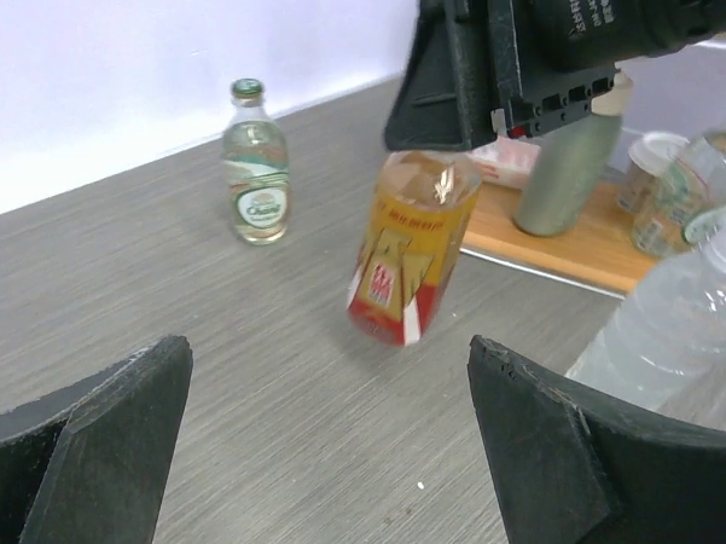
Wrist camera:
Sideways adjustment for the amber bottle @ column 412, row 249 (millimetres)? 48 millimetres right.
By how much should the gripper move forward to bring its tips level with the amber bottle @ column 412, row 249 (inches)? 4.9 inches.
